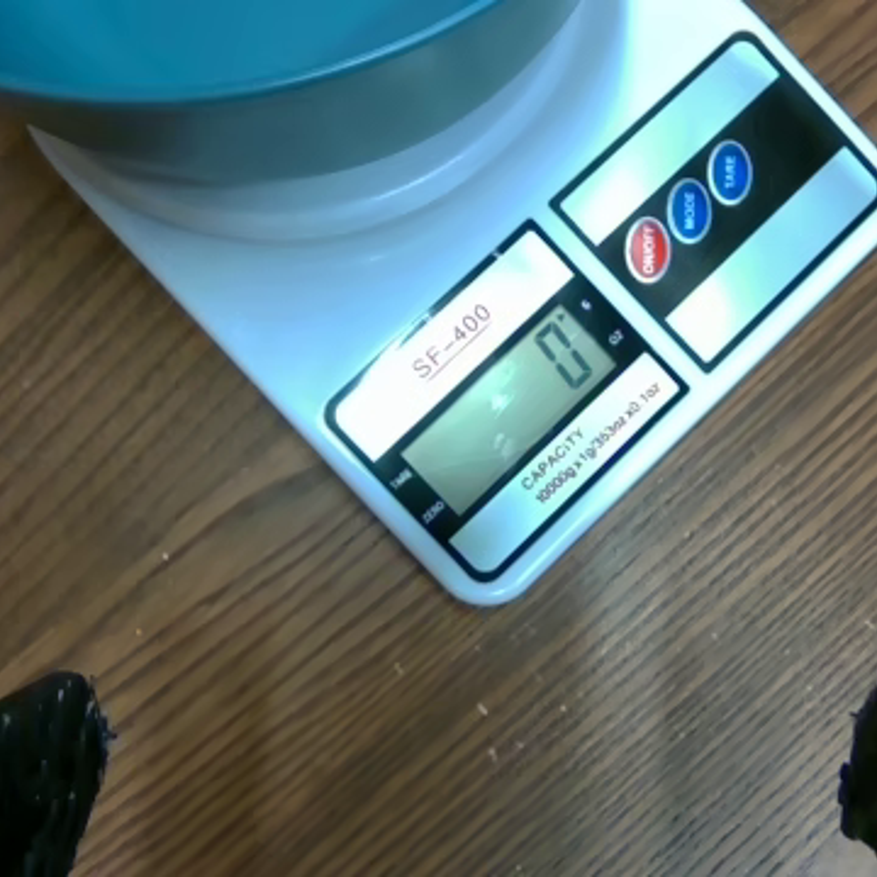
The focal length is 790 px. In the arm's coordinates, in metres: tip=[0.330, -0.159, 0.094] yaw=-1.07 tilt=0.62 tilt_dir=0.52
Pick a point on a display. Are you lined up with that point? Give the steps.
Display: pixel (549, 369)
Where the gripper would land if lowered vertically: (490, 644)
Error right in the picture ≈ 0.014 m
Error up in the picture ≈ 0.064 m
Picture right, in the arm's axes = (cos(yaw), sin(yaw)) = (cos(-1.07), sin(-1.07)) = (0.480, -0.877)
Picture up, in the arm's axes = (-sin(yaw), cos(yaw)) = (0.877, 0.480)
Move = error right × picture right + error up × picture up = 0.014 × (0.480, -0.877) + 0.064 × (0.877, 0.480) = (0.063, 0.018) m
Target = tip + move = (0.330, -0.159) + (0.063, 0.018) = (0.393, -0.141) m
Distance to move = √(0.063² + 0.018²) = 0.066 m
Lined up (within 0.02 m)? 0.066 ≥ 0.02, so no
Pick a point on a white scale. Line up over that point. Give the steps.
White scale: pixel (495, 303)
Where the gripper would land if lowered vertically: (490, 644)
Error right in the picture ≈ 0.001 m
Error up in the picture ≈ 0.079 m
Picture right, in the arm's axes = (cos(yaw), sin(yaw)) = (cos(-1.07), sin(-1.07)) = (0.480, -0.877)
Picture up, in the arm's axes = (-sin(yaw), cos(yaw)) = (0.877, 0.480)
Move = error right × picture right + error up × picture up = 0.001 × (0.480, -0.877) + 0.079 × (0.877, 0.480) = (0.070, 0.037) m
Target = tip + move = (0.330, -0.159) + (0.070, 0.037) = (0.400, -0.122) m
Distance to move = √(0.070² + 0.037²) = 0.079 m
Lined up before moving (within 0.02 m)? 0.079 ≥ 0.02, so no
